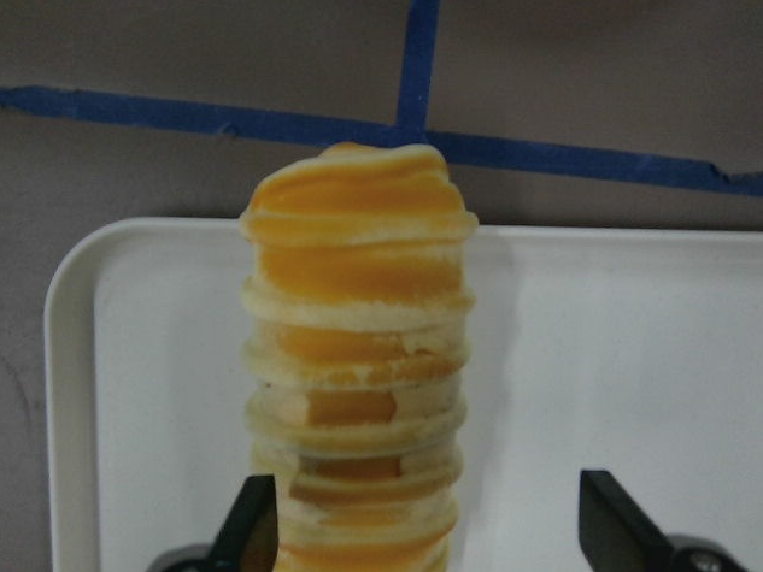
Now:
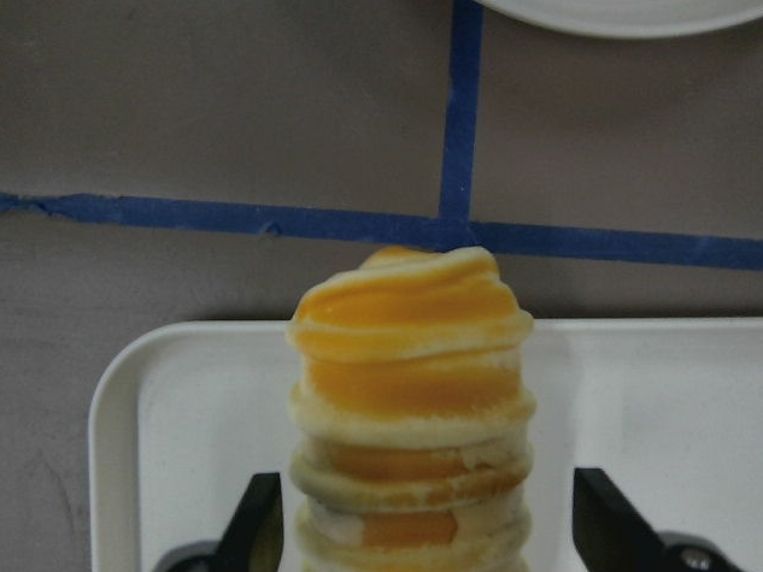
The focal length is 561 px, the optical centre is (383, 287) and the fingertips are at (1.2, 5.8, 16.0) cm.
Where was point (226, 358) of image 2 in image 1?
[181, 255]
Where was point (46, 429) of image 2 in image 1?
[2, 324]
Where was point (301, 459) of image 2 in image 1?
[252, 344]
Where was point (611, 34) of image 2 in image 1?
out of view
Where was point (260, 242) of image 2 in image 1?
[218, 143]
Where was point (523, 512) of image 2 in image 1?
[460, 400]
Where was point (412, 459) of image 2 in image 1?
[355, 341]
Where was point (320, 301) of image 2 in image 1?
[272, 190]
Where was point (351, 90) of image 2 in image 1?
out of view
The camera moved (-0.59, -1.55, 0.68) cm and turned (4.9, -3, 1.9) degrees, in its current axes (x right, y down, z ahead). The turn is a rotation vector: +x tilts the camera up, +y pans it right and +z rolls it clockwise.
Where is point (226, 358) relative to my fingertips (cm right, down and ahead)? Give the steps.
Match in image 1: (181, 255)
Lens distortion: small
Without the rotation = (181, 255) rotated by (-4.9, 3, -1.9) degrees = (214, 309)
Shift in y = 309 - 358 = -49 px
Pixels from centre = 309 - 287 = 22 px
Depth = (focal length * move down - pixels from centre * move ahead) / shift = (561 * (-1.55) - 22 * 0.68) / (-49) = (-869.55 - 14.96) / (-49) = -884.51 / (-49) = 18.1 cm
Right of the camera = (x - centre x) * depth / focal length = (226 - 383) * 18.1 / 561 = -5.1 cm
Down from the camera = (y - centre y) * depth / focal length = (358 - 287) * 18.1 / 561 = 2.3 cm
Offset = (right, down, depth) - fingertips = (-5.1, 2.3, 18.1) - (1.2, 5.8, 16.0) = (-6.3, -3.5, 2.1) cm
Between the fingers? no
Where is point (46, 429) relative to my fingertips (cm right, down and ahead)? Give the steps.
Match in image 1: (2, 324)
Lens distortion: small
Without the rotation = (2, 324) rotated by (-4.9, 3, -1.9) degrees = (42, 382)
Shift in y = 382 - 429 = -47 px
Pixels from centre = 382 - 287 = 95 px
Depth = (focal length * move down - pixels from centre * move ahead) / shift = (561 * (-1.55) - 95 * 0.68) / (-47) = (-869.55 - 64.6) / (-47) = -934.15 / (-47) = 19.9 cm
Right of the camera = (x - centre x) * depth / focal length = (46 - 383) * 19.9 / 561 = -12.0 cm
Down from the camera = (y - centre y) * depth / focal length = (429 - 287) * 19.9 / 561 = 5.0 cm
Offset = (right, down, depth) - fingertips = (-12.0, 5.0, 19.9) - (1.2, 5.8, 16.0) = (-13.2, -0.8, 3.9) cm
Between the fingers? no
